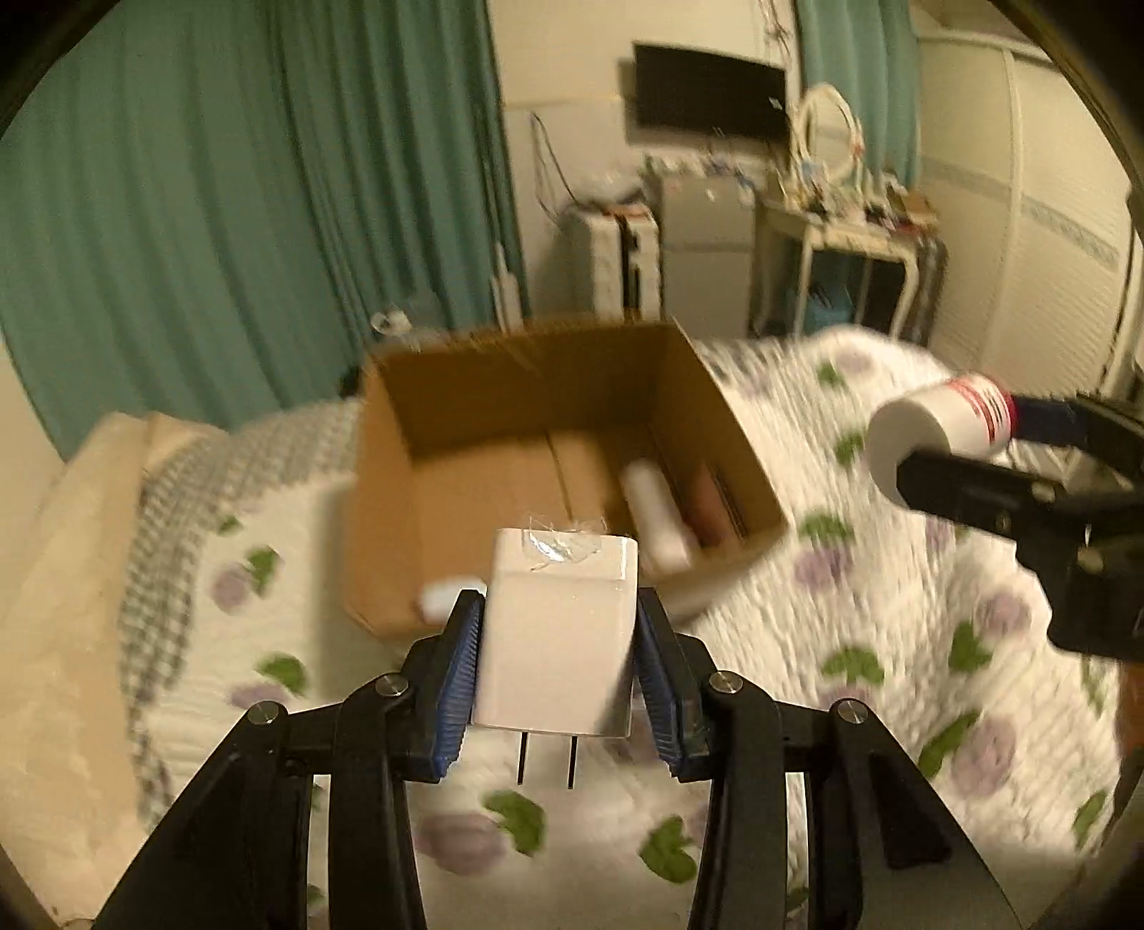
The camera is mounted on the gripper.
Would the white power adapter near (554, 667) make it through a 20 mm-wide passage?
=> no
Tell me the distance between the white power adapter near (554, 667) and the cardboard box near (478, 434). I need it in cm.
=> roughly 27.5 cm
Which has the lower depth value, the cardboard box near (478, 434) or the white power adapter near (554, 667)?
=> The white power adapter is closest.
